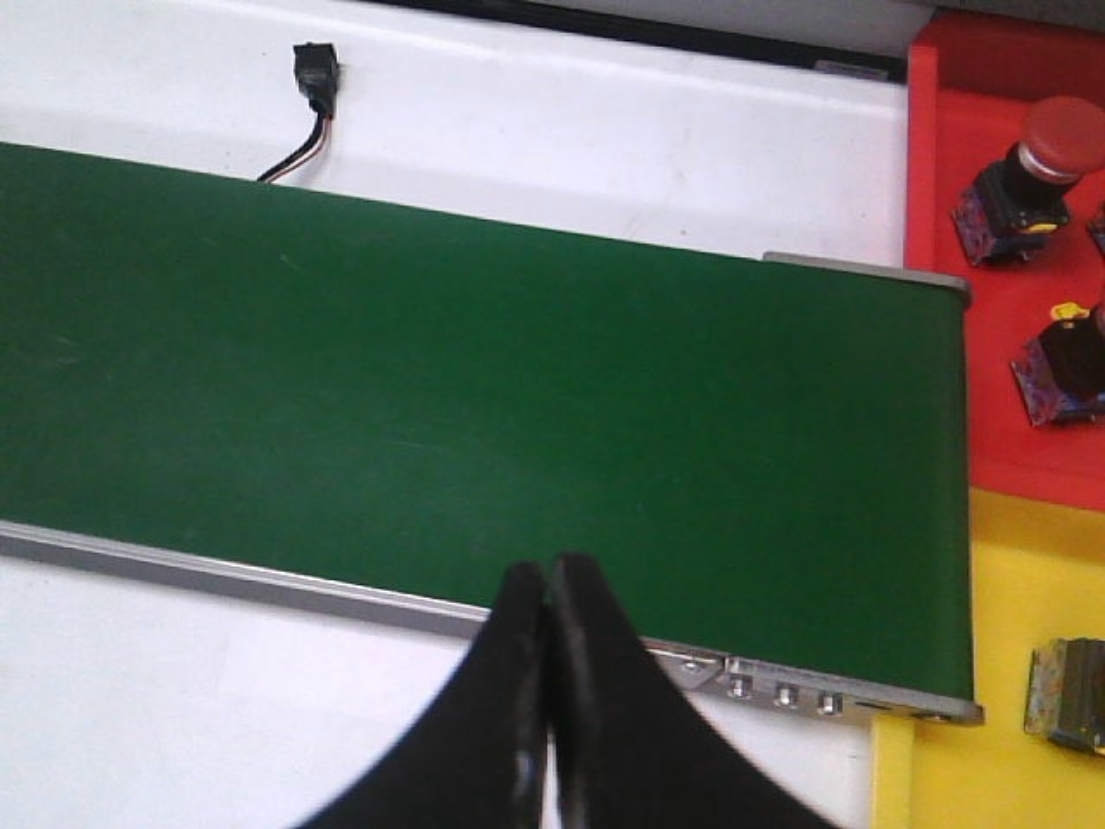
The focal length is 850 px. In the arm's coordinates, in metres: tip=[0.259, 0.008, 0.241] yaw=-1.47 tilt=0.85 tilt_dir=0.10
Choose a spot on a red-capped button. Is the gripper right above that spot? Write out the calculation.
Red-capped button: at (1064, 128)
Spot straight below the gripper: (570, 752)
Offset right in the image: about 0.202 m
Offset up in the image: about 0.226 m
Image right, in the arm's axes = (cos(yaw), sin(yaw)) = (cos(-1.47), sin(-1.47)) = (0.101, -0.995)
Image up, in the arm's axes = (-sin(yaw), cos(yaw)) = (0.995, 0.101)
Move = offset right * image right + offset up * image up = 0.202 * (0.101, -0.995) + 0.226 * (0.995, 0.101) = (0.245, -0.178) m
Goal = tip + move = (0.259, 0.008) + (0.245, -0.178) = (0.504, -0.170) m
Length of the move = sqrt(0.245^2 + (-0.178)^2) = 0.303 m
Lined up (within 0.02 m)? 0.303 >= 0.02, so no
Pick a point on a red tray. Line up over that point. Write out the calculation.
Red tray: at (979, 68)
Spot straight below the gripper: (570, 752)
Offset right in the image: about 0.215 m
Offset up in the image: about 0.321 m
Image right, in the arm's axes = (cos(yaw), sin(yaw)) = (cos(-1.47), sin(-1.47)) = (0.101, -0.995)
Image up, in the arm's axes = (-sin(yaw), cos(yaw)) = (0.995, 0.101)
Move = offset right * image right + offset up * image up = 0.215 * (0.101, -0.995) + 0.321 * (0.995, 0.101) = (0.341, -0.182) m
Goal = tip + move = (0.259, 0.008) + (0.341, -0.182) = (0.600, -0.174) m
Length of the move = sqrt(0.341^2 + (-0.182)^2) = 0.387 m
Lined up before the move (within 0.02 m)? 0.387 >= 0.02, so no
